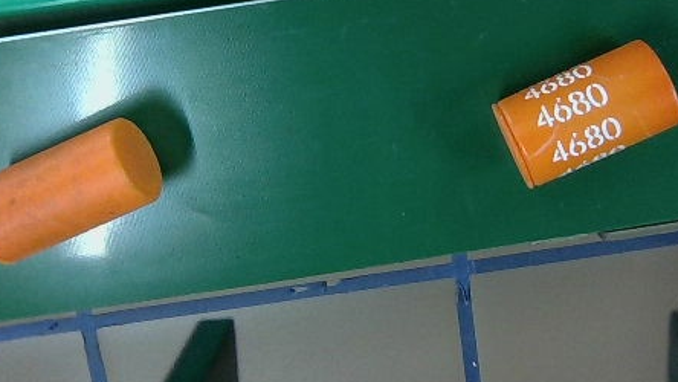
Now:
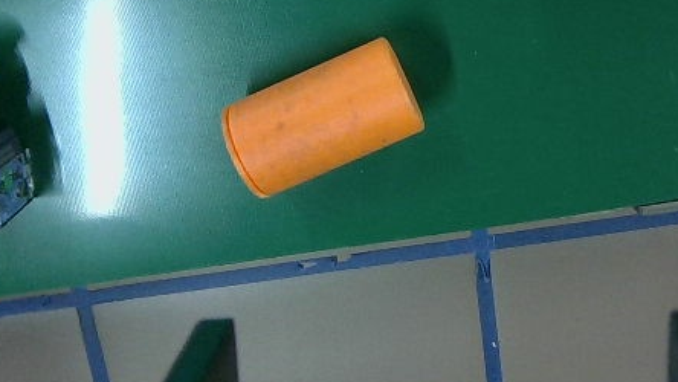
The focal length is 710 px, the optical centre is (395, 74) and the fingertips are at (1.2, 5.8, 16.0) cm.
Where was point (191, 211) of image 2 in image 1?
[191, 241]
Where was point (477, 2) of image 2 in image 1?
[453, 50]
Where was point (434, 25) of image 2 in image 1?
[414, 71]
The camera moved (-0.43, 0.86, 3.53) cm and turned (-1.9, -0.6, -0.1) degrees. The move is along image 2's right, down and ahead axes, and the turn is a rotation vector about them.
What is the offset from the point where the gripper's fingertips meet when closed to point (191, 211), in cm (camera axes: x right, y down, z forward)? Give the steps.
Match in image 1: (191, 241)
Lens distortion: small, but the point shifts too little to triangulate reliably
Estimated depth: about 34.7 cm
Right of the camera = (x - centre x) * depth / focal length = (191 - 395) * 34.7 / 710 = -10.0 cm
Down from the camera = (y - centre y) * depth / focal length = (211 - 74) * 34.7 / 710 = 6.7 cm
From the fingertips = (right, down, depth) - fingertips = (-10.0, 6.7, 34.7) - (1.2, 5.8, 16.0) = (-11.2, 0.9, 18.7) cm
Would the fingertips close on that exact spot? no
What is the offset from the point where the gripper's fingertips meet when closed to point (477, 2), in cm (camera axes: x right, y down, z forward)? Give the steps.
Match in image 1: (453, 50)
Lens distortion: small
Corrected for the turn = (453, 50) rotated by (1.9, 0.6, 0.1) degrees = (461, 26)
Parallax in y = 26 - 2 = 24 px
Pixels from centre = 26 - 74 = -48 px
Depth = (focal length * move down - pixels from centre * move ahead) / parallax = (710 * 0.86 - (-48) * 3.53) / 24 = (610.6 - (-169.44)) / 24 = 780.04 / 24 = 32.5 cm
Right of the camera = (x - centre x) * depth / focal length = (477 - 395) * 32.5 / 710 = 3.8 cm
Down from the camera = (y - centre y) * depth / focal length = (2 - 74) * 32.5 / 710 = -3.3 cm
From the fingertips = (right, down, depth) - fingertips = (3.8, -3.3, 32.5) - (1.2, 5.8, 16.0) = (2.6, -9.1, 16.5) cm
Would the fingertips close on that exact spot? no
